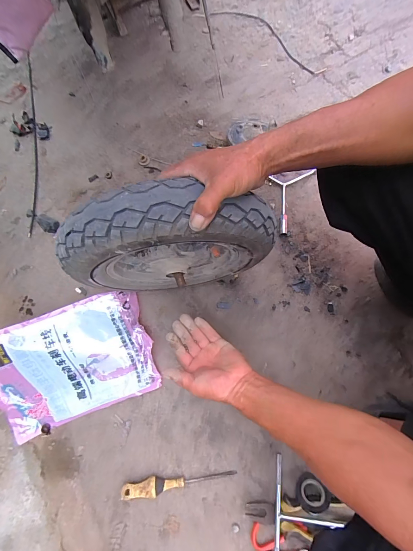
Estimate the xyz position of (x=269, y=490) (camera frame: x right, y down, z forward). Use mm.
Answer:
(117, 402, 518)

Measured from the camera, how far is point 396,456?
271mm

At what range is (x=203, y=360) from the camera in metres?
0.466

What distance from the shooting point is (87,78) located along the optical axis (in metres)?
0.876

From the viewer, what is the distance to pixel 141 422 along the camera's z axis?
57.0 centimetres

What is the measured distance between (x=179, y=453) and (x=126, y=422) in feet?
0.410

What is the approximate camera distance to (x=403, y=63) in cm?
81.5

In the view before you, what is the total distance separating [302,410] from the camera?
0.349m

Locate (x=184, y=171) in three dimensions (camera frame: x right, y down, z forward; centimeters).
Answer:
(-2.7, -12.6, 33.5)

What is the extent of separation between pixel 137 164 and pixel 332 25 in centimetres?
77.5

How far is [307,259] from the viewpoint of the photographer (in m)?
0.642

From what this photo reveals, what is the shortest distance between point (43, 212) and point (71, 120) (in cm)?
30.7

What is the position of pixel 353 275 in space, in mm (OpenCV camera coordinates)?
(333, -1, 628)

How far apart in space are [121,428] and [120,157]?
67.3cm

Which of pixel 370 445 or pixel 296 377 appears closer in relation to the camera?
pixel 370 445

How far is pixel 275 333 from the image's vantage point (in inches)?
23.40

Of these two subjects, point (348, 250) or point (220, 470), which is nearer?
point (220, 470)

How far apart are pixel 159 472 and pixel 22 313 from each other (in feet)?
1.536

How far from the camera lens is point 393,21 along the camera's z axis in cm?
86.0

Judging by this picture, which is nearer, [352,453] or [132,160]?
[352,453]

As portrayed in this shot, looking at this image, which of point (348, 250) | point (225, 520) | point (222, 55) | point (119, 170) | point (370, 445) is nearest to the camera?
point (370, 445)

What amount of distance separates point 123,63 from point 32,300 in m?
0.769

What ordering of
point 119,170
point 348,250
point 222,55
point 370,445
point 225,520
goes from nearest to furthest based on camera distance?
point 370,445 → point 225,520 → point 348,250 → point 119,170 → point 222,55
